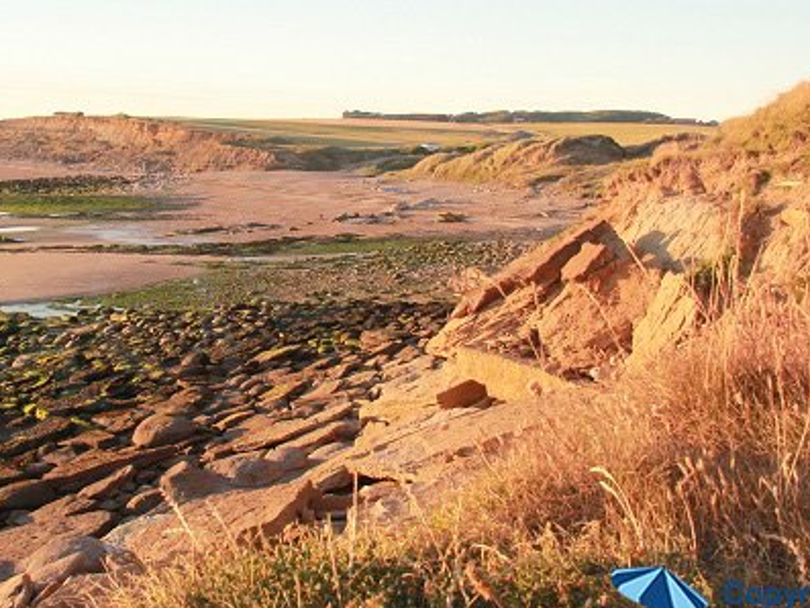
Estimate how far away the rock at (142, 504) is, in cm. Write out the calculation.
Edge pixels: (124, 513), (163, 496)
Actual size ≈ 35.8 cm
Size in pixels = sqrt((163 - 124)^2 + (513 - 496)^2) = 43 px
Focal length ≈ 1020 px
Depth = focal length * actual size / size in pixels = 1020 * 35.8 / 43 = 849.2 cm
